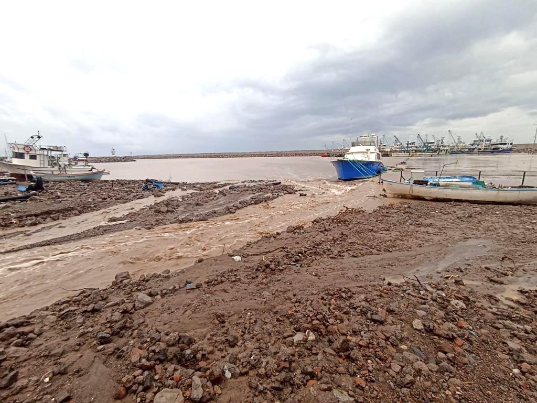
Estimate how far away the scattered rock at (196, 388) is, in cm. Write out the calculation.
Endpoints: (197, 376), (195, 401)
Physical size ≈ 33.0 cm
Apparent size = √((197 - 195)² + (401 - 376)²) = 25 px
Focal length ≈ 230 px
Depth = focal length · physical size / apparent size = 230 · 33.0 / 25 = 303.6 cm
